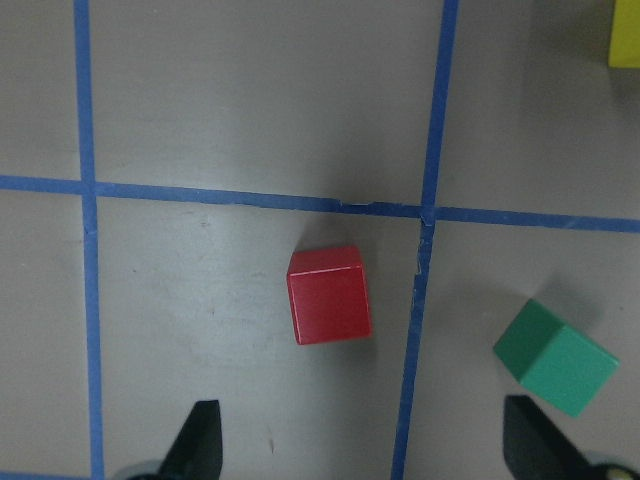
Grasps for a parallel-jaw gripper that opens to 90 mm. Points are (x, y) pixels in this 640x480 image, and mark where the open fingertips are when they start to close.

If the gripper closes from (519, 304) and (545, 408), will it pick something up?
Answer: Yes

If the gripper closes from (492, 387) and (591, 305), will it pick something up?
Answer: Yes

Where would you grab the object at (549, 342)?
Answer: [[495, 372], [598, 330]]

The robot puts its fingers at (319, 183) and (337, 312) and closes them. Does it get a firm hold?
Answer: No

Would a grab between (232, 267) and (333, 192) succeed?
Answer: No

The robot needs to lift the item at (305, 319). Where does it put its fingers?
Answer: [[276, 297], [380, 283]]

